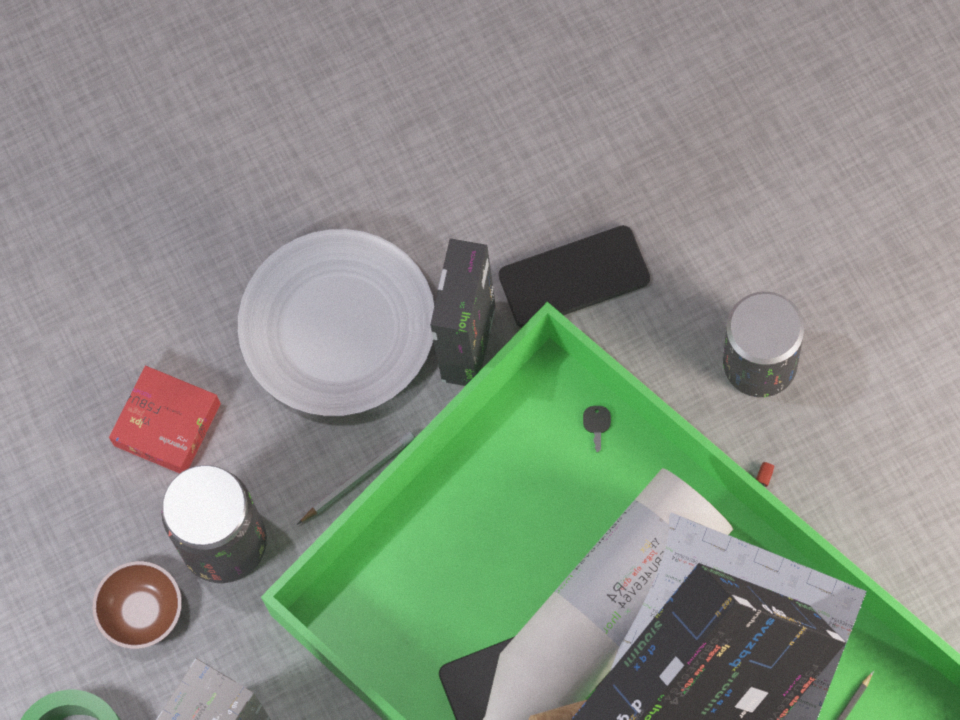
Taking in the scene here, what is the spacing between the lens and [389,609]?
2.598 m

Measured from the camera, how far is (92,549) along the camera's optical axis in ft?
8.651

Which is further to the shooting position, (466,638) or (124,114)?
(124,114)

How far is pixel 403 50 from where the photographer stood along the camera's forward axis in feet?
9.175

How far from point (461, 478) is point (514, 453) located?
5.8cm

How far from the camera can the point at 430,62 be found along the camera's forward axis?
2.790 meters

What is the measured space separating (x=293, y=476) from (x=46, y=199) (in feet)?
1.313

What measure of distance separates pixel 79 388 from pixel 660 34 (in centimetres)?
70.1

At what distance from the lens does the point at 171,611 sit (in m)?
2.601

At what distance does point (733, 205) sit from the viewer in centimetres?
272.0

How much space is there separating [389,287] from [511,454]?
215 millimetres

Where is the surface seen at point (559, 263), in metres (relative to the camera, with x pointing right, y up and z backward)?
(0.080, 0.097, -2.701)

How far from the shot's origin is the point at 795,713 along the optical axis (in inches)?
94.13

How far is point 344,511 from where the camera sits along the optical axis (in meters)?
2.558

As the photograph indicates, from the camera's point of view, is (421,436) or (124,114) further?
(124,114)

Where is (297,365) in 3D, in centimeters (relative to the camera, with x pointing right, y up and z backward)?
(-18.3, -0.6, -268.4)
